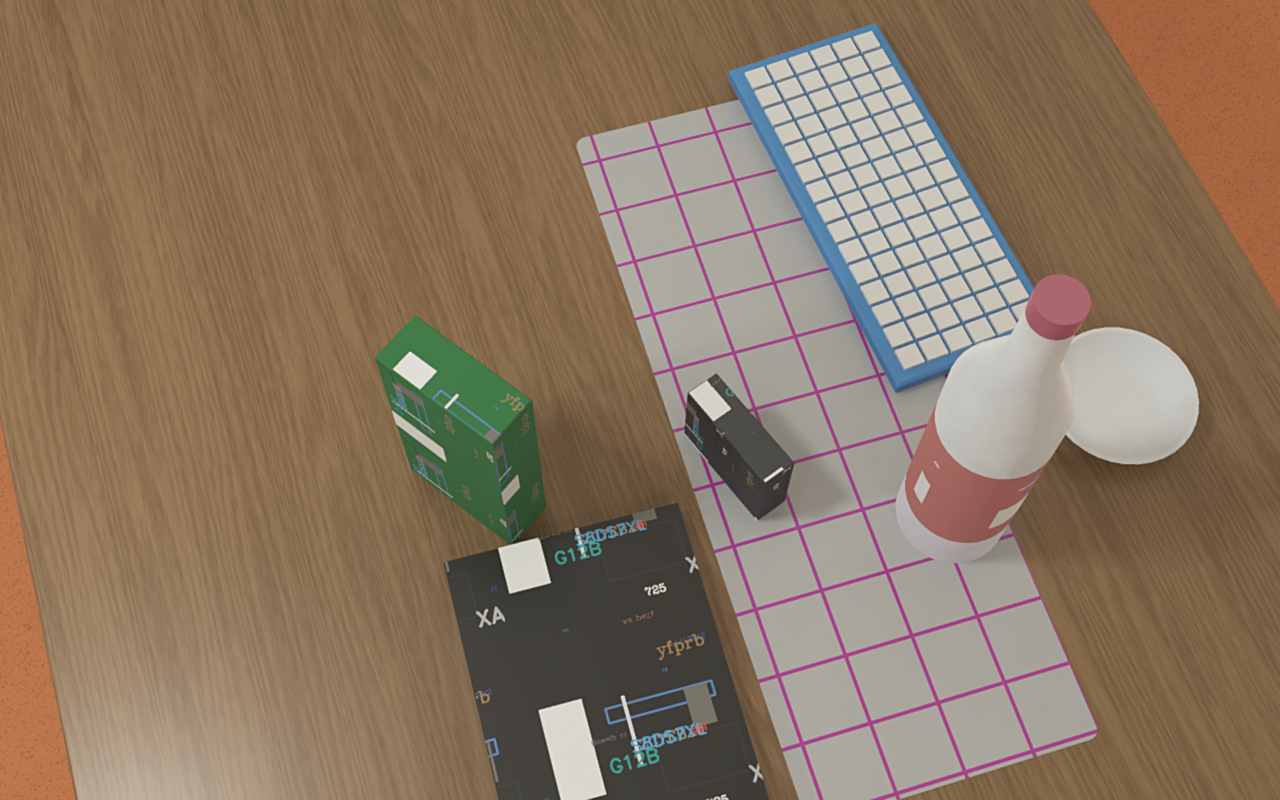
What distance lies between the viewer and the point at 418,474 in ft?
3.490

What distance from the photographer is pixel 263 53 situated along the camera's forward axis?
1224 millimetres

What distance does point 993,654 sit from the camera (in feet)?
3.326

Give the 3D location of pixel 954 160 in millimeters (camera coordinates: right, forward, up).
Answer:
(242, 1167, 184)

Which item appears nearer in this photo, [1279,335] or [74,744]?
[74,744]

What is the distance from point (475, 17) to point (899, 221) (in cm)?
38.8

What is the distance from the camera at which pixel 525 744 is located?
97.0 centimetres

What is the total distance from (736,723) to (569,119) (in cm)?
49.7

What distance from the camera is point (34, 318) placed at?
3.668 ft

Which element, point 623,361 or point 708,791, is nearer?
point 708,791

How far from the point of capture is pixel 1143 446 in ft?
3.519

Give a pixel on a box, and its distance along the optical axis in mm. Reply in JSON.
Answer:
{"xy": [737, 447], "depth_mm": 1002}

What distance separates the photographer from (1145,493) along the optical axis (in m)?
1.065

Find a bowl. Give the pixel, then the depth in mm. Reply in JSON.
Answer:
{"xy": [1129, 396], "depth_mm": 1093}

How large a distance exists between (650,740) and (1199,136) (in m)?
1.406

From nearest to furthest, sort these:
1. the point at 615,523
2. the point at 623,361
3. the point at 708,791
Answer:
the point at 708,791
the point at 615,523
the point at 623,361

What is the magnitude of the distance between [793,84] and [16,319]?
0.614 meters

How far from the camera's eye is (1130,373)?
1101 mm

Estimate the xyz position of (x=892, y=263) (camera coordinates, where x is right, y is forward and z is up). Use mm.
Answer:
(187, 1124, 101)
